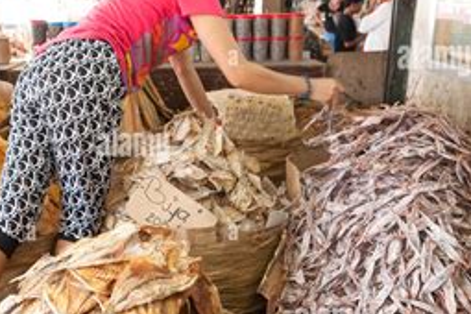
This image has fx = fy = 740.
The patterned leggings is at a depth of 1.93 metres.
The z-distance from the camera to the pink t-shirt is 1.99 metres.
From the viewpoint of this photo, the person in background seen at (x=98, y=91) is 1.92 metres away.
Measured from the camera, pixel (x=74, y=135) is 1.92 metres away.
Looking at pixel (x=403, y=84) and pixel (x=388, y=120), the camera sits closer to pixel (x=388, y=120).
